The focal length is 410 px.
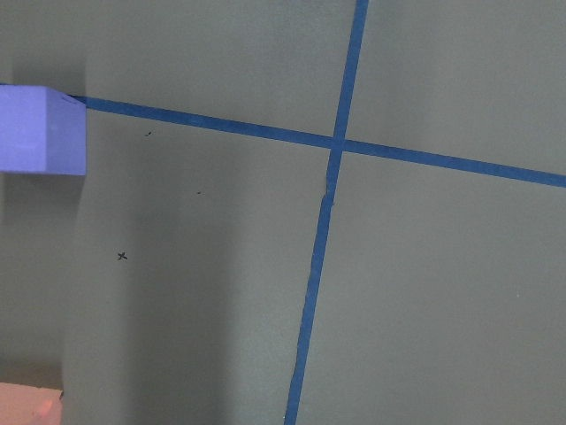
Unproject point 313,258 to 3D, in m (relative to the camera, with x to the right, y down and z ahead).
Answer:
(0.025, 0.040, 0.347)

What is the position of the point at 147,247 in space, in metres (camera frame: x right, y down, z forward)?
(-0.116, 0.031, 0.346)

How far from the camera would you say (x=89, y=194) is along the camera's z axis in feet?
1.126

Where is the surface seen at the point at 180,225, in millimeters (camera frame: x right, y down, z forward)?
(-87, 12, 345)

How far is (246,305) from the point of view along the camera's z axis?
13.73 inches

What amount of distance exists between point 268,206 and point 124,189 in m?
0.122

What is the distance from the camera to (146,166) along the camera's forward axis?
13.49 inches

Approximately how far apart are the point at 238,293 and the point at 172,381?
0.095 m

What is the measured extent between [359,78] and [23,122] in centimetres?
25.5

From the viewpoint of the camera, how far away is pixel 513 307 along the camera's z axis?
352 millimetres

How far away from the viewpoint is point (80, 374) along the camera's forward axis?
0.350m

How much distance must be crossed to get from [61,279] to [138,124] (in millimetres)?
146

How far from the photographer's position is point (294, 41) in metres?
0.340

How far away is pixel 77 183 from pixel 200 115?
11.8 centimetres

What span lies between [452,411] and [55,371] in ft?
1.130

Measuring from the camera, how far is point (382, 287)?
0.349m

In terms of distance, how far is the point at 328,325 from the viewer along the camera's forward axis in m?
0.350

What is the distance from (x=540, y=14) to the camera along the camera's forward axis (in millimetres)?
341
